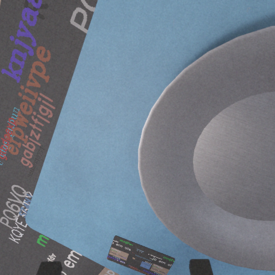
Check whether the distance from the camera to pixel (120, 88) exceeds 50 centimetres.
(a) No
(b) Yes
(a)
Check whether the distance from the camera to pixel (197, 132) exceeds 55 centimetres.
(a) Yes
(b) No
(b)
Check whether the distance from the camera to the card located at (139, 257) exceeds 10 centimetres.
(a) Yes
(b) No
(a)
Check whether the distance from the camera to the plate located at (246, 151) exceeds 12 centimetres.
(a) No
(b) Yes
(b)
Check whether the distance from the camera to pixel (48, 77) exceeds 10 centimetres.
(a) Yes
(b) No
(a)
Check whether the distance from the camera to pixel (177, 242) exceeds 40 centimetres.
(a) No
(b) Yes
(a)
